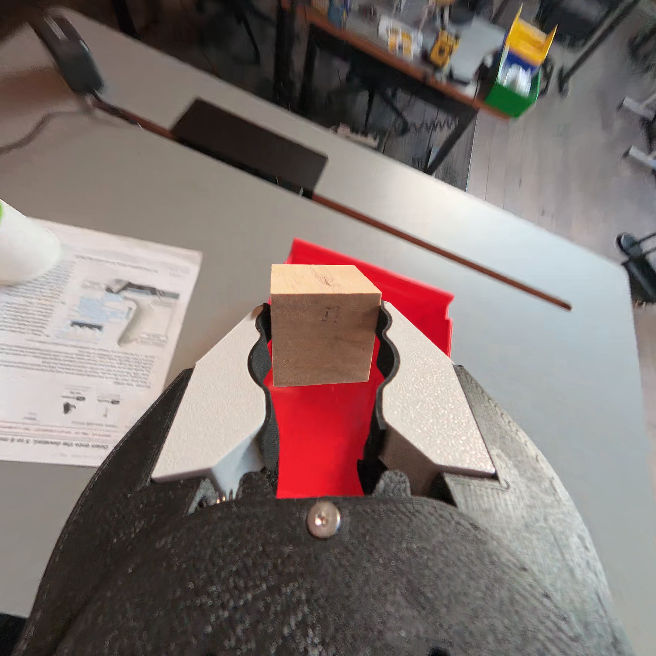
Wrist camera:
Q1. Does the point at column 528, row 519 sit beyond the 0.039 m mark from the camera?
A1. yes

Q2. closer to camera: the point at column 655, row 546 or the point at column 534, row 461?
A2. the point at column 534, row 461

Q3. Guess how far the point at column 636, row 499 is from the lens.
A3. about 0.43 m

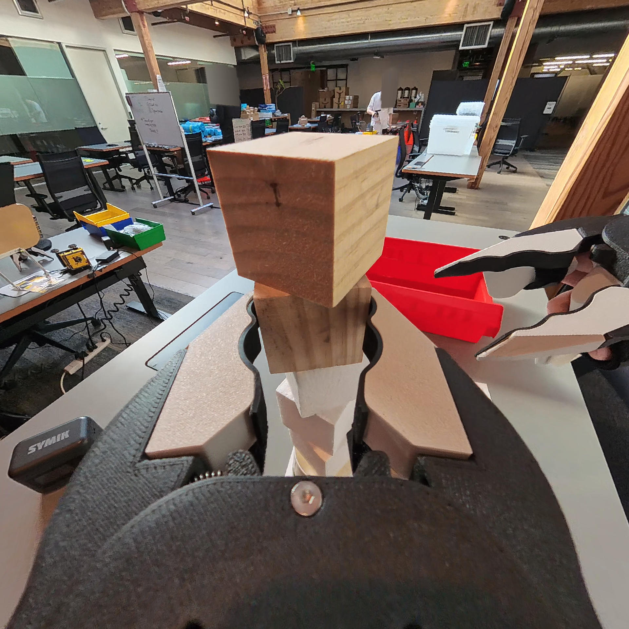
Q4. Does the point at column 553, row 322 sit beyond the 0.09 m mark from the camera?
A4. yes

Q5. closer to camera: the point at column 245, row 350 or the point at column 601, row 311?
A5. the point at column 245, row 350

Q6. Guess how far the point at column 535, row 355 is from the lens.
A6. about 0.17 m

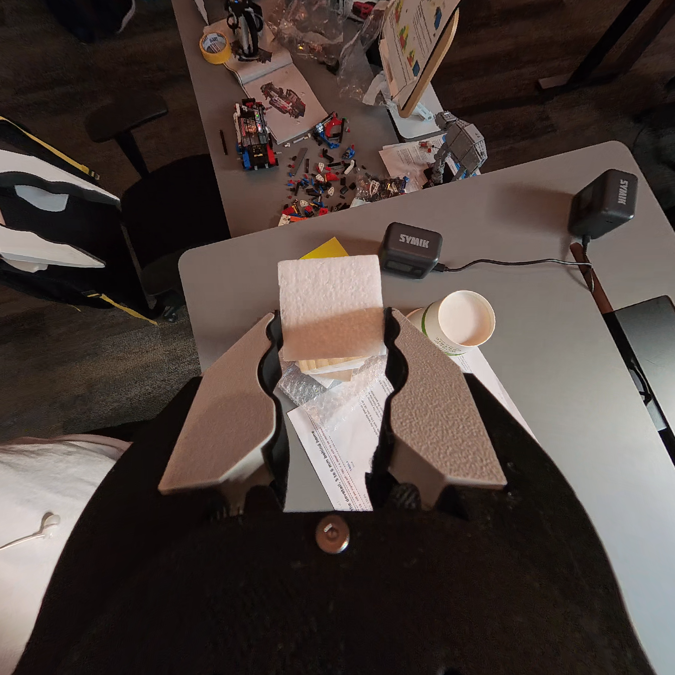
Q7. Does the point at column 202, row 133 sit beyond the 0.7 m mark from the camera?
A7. yes

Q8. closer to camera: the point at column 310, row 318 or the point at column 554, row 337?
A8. the point at column 310, row 318

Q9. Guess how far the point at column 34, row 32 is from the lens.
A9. about 1.71 m

